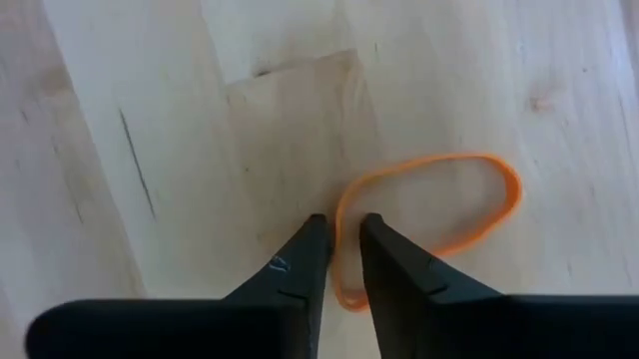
What depth does the camera see the point at (598, 279) at? Use inches. Approx. 4.4 inches
How far does the camera sit from the point at (136, 126)? Use inches. Approx. 4.0 inches
Which sits in front relative to the camera, the point at (528, 189) or the point at (300, 291)? The point at (300, 291)
